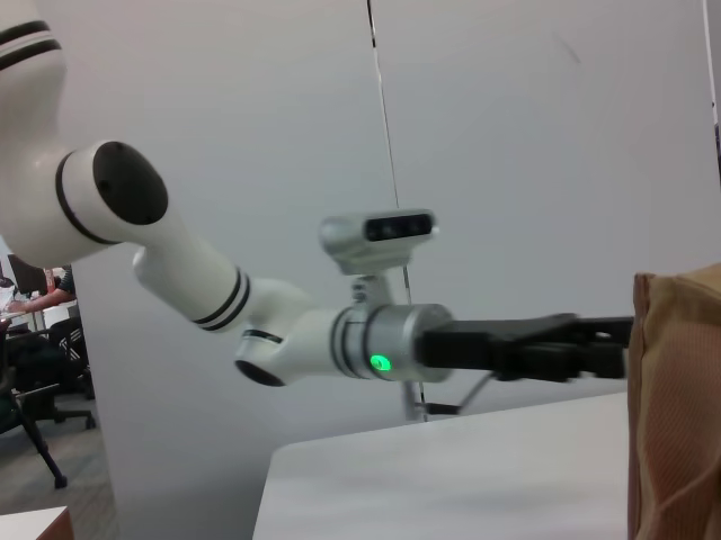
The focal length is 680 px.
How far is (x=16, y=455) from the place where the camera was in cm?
349.0

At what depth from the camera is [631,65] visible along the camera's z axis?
86.9cm

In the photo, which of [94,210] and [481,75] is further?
[481,75]

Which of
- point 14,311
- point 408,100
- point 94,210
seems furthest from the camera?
point 14,311

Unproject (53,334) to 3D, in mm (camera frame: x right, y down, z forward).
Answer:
(-1943, 390, 4254)

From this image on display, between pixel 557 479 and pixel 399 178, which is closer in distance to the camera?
pixel 557 479

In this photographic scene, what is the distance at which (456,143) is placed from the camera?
0.859 meters

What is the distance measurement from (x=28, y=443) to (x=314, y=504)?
3.572 m

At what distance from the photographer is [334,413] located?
0.858m

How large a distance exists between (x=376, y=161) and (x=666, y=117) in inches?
14.73

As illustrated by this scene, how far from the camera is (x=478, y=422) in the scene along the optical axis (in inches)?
32.41

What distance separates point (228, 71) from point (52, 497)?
2.593m

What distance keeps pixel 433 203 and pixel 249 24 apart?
12.29 inches

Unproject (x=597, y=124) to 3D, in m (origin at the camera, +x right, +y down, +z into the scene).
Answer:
(0.291, -0.187, 0.871)

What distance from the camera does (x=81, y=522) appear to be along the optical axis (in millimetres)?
2550

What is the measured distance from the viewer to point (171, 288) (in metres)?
0.527

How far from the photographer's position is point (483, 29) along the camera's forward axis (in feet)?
2.800

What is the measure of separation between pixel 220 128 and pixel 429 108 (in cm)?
26.0

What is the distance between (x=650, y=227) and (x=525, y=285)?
0.581 feet

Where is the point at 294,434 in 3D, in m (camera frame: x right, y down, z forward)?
(-0.092, 0.204, 0.855)

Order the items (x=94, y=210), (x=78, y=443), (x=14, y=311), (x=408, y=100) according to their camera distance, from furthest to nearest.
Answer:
(x=14, y=311) > (x=78, y=443) > (x=408, y=100) > (x=94, y=210)

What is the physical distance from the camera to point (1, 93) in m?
0.411

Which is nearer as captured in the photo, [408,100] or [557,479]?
[557,479]
